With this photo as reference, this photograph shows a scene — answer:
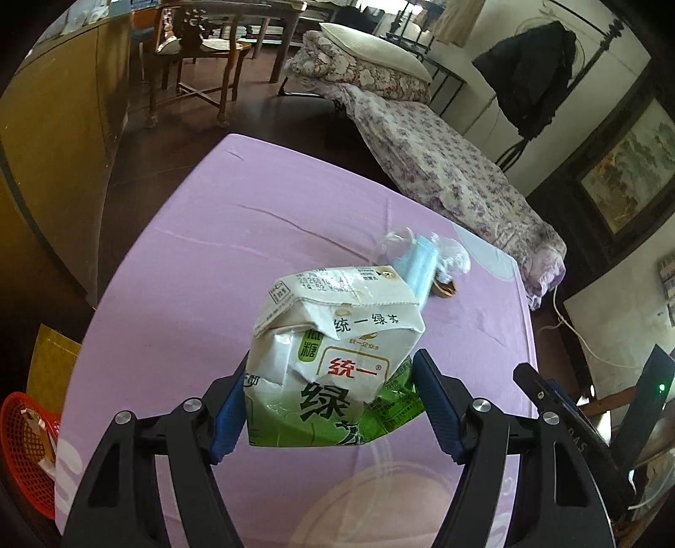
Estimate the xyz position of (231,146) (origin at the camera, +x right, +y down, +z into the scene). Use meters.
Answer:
(-0.129, -0.171, 0.262)

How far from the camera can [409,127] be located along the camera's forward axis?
1.033m

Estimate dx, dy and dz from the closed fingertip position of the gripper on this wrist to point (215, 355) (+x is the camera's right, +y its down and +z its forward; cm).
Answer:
(-8.3, 1.1, 2.7)

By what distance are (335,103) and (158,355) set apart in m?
1.236

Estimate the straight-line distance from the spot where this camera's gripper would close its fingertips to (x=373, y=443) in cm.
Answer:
9.1

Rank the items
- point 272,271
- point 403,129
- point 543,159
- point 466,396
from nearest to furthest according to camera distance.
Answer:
point 466,396 < point 272,271 < point 403,129 < point 543,159

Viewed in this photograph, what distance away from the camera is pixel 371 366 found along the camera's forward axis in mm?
92

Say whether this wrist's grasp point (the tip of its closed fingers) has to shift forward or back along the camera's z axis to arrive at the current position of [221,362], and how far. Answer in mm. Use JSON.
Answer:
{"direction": "forward", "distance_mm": 27}

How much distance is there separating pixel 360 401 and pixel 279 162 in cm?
27.1

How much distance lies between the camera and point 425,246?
0.220 m

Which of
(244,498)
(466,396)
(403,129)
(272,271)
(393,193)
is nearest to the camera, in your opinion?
(466,396)

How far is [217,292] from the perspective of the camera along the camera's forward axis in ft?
0.590

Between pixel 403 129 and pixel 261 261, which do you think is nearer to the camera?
pixel 261 261

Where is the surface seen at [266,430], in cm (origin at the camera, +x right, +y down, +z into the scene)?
(-2.8, 5.5, 8.7)

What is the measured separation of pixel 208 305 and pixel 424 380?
0.496 feet

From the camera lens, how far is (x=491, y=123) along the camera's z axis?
46.39 inches

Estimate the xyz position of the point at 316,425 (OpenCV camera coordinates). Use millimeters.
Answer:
(-9, 54, 91)

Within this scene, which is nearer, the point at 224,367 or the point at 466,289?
the point at 224,367

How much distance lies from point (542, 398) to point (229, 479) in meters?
0.220

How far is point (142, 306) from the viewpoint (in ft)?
0.496

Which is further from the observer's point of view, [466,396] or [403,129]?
[403,129]

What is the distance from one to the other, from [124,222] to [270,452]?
0.923 meters

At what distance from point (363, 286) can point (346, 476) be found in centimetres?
14.1

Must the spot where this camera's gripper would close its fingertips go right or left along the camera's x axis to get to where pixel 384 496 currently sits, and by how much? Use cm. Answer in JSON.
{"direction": "right", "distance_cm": 3.4}

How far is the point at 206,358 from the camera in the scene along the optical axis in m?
0.155

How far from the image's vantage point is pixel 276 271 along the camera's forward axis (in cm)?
20.5

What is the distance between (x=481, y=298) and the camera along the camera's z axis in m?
0.285
